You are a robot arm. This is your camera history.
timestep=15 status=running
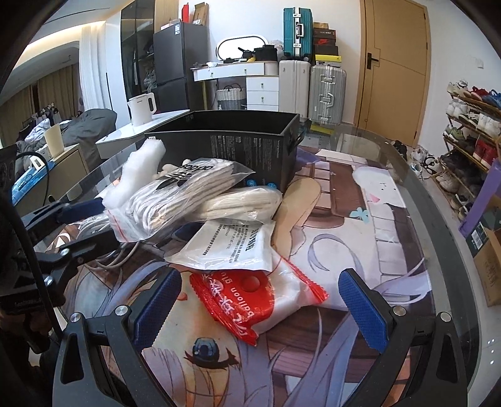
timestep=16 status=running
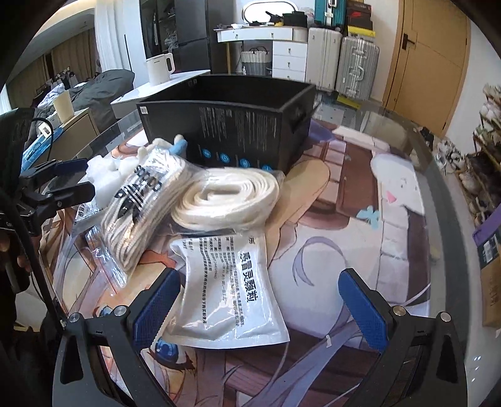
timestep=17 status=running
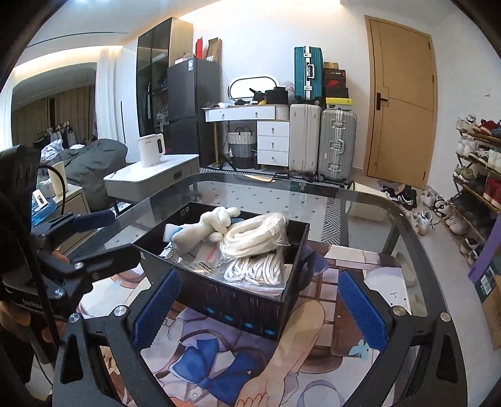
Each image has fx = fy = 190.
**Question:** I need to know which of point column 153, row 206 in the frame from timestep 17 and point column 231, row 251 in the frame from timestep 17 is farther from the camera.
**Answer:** point column 153, row 206 in the frame from timestep 17

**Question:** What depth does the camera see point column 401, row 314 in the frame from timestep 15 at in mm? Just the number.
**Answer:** 56

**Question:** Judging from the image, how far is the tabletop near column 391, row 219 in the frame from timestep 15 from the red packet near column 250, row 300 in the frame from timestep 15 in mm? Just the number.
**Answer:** 184

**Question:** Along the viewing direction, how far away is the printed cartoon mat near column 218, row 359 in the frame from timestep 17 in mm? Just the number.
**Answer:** 146

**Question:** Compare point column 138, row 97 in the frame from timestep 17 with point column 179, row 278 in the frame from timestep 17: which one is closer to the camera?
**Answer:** point column 179, row 278 in the frame from timestep 17

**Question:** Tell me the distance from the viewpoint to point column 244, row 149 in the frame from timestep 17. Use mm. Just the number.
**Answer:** 2075

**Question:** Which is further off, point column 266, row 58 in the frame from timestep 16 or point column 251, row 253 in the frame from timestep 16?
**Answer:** point column 266, row 58 in the frame from timestep 16

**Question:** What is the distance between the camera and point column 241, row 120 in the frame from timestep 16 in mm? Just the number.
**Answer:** 133

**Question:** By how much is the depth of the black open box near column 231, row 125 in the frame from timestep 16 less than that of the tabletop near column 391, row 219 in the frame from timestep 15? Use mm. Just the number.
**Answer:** 45

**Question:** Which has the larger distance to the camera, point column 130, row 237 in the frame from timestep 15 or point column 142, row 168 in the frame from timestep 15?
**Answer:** point column 142, row 168 in the frame from timestep 15

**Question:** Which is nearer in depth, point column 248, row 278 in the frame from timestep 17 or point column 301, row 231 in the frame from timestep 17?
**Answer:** point column 248, row 278 in the frame from timestep 17

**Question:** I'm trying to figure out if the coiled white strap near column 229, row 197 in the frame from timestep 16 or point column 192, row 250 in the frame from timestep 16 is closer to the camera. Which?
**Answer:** point column 192, row 250 in the frame from timestep 16

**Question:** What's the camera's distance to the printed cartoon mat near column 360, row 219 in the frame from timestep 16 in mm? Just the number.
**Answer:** 154

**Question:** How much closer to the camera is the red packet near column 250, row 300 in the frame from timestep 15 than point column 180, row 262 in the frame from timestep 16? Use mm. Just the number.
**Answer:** 28

